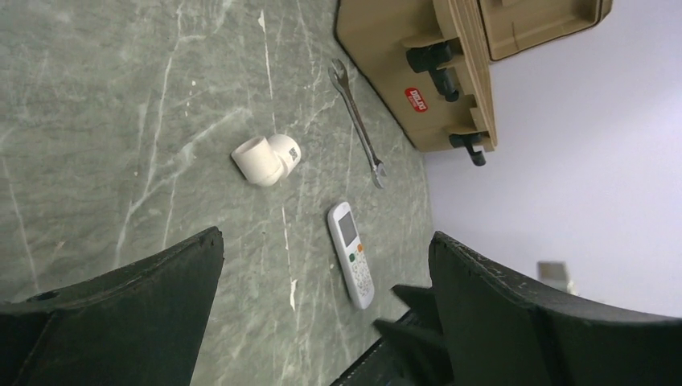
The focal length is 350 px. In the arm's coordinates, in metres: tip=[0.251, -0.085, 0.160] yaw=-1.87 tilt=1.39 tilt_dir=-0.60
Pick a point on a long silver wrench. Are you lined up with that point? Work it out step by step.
Long silver wrench: pixel (337, 70)
Going straight down, the gripper lands at: (127, 259)
Error right in the picture: about 0.237 m
Error up in the picture: about 0.310 m
Picture right, in the arm's axes = (cos(yaw), sin(yaw)) = (cos(-1.87), sin(-1.87)) = (-0.295, -0.956)
Picture up, in the arm's axes = (-sin(yaw), cos(yaw)) = (0.956, -0.295)
Move = error right * picture right + error up * picture up = 0.237 * (-0.295, -0.956) + 0.310 * (0.956, -0.295) = (0.226, -0.318) m
Goal = tip + move = (0.251, -0.085) + (0.226, -0.318) = (0.477, -0.403) m
Length of the move = sqrt(0.226^2 + (-0.318)^2) = 0.390 m
Lined up (within 0.02 m)? 0.390 >= 0.02, so no
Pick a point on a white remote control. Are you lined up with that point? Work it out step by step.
White remote control: pixel (339, 217)
Going straight down, the gripper lands at: (127, 259)
Error right in the picture: about 0.236 m
Error up in the picture: about 0.083 m
Picture right, in the arm's axes = (cos(yaw), sin(yaw)) = (cos(-1.87), sin(-1.87)) = (-0.295, -0.956)
Picture up, in the arm's axes = (-sin(yaw), cos(yaw)) = (0.956, -0.295)
Move = error right * picture right + error up * picture up = 0.236 * (-0.295, -0.956) + 0.083 * (0.956, -0.295) = (0.010, -0.250) m
Goal = tip + move = (0.251, -0.085) + (0.010, -0.250) = (0.261, -0.335) m
Length of the move = sqrt(0.010^2 + (-0.250)^2) = 0.250 m
Lined up (within 0.02 m)? 0.250 >= 0.02, so no
